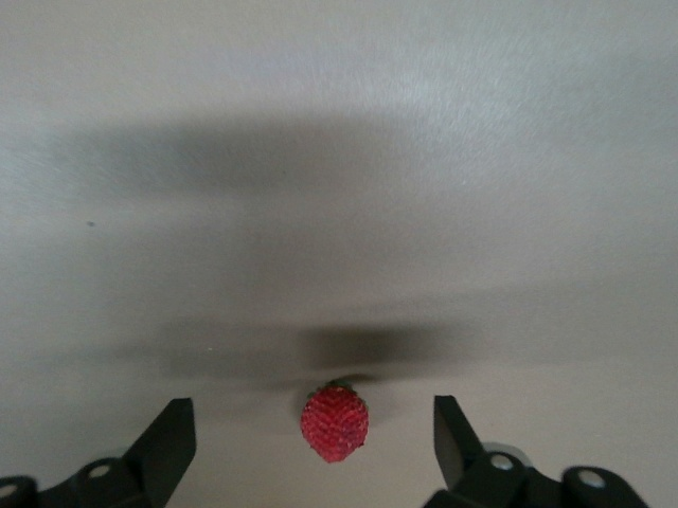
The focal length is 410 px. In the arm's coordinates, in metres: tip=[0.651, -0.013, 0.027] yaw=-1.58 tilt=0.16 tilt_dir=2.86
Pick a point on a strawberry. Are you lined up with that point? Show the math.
Strawberry: at (335, 418)
Where the gripper would land: (322, 357)
Error right in the picture ≈ 0.007 m
Error up in the picture ≈ -0.024 m
Picture right, in the arm's axes = (cos(yaw), sin(yaw)) = (cos(-1.58), sin(-1.58)) = (-0.009, -1.000)
Picture up, in the arm's axes = (-sin(yaw), cos(yaw)) = (1.000, -0.009)
Move = error right × picture right + error up × picture up = 0.007 × (-0.009, -1.000) + (-0.024) × (1.000, -0.009) = (-0.024, -0.007) m
Goal = tip + move = (0.651, -0.013) + (-0.024, -0.007) = (0.627, -0.020) m
Length of the move = √((-0.024)² + (-0.007)²) = 0.025 m
Lined up (within 0.02 m)? 0.025 ≥ 0.02, so no
